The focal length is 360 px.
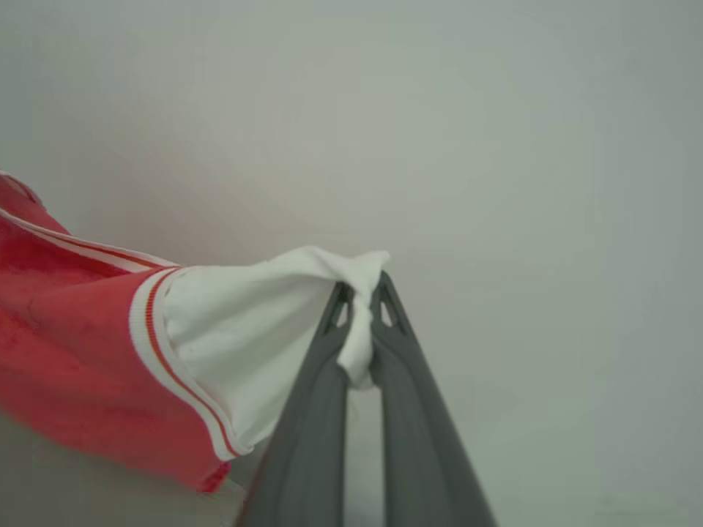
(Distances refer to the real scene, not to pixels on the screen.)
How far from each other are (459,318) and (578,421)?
16.4 cm

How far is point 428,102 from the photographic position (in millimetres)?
240

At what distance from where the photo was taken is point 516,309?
0.968 ft

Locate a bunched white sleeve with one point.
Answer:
[243,337]

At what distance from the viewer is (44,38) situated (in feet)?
0.913

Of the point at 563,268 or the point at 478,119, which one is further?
the point at 563,268

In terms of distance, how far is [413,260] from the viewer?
0.295 m

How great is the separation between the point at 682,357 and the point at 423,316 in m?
0.217

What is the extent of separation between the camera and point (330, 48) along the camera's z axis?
0.238 meters

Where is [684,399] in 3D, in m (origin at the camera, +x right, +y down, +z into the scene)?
(0.296, 0.121, 0.298)

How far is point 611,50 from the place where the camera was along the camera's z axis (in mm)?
219

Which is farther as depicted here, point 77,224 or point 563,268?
point 77,224

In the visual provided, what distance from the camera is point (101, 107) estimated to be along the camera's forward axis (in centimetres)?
29.5

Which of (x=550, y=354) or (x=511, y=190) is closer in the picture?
(x=511, y=190)

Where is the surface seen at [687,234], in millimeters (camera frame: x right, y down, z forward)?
(239, -21, 240)

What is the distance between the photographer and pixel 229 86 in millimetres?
264

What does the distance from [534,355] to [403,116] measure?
232mm

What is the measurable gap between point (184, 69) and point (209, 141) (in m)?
0.054
